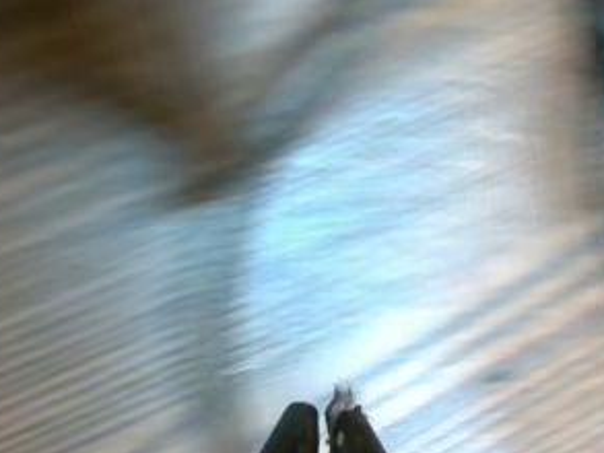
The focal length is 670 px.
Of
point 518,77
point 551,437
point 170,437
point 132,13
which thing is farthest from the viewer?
point 551,437

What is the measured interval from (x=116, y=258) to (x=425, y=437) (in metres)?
0.10

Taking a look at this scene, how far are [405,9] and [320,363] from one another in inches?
3.02

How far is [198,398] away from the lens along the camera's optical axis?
142 millimetres

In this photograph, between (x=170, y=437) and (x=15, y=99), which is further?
(x=170, y=437)

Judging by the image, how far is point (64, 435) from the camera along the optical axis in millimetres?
139

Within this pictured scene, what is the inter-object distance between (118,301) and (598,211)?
0.321 ft

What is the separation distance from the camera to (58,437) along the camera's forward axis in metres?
0.14

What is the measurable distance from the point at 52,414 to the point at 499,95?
0.344 feet

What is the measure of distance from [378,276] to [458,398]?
1.94 inches

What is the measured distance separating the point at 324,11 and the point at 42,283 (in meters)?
0.07

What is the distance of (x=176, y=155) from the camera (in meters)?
0.11

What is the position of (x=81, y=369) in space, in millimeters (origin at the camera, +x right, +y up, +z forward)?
(-42, -27, 130)

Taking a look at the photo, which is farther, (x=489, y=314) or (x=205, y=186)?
(x=489, y=314)

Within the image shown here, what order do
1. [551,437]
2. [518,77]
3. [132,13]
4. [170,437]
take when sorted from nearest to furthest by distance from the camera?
[132,13]
[518,77]
[170,437]
[551,437]

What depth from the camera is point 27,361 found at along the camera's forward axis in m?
0.13

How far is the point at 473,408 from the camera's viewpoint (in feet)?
0.55

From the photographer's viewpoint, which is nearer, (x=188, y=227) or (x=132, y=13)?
(x=132, y=13)

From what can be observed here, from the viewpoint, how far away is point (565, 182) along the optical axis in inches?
5.15

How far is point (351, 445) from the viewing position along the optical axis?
0.08m

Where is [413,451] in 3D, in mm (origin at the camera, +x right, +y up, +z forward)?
(29, -58, 172)

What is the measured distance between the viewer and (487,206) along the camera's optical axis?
13.0 cm

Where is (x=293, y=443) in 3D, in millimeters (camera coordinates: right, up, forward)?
(-1, -26, 80)
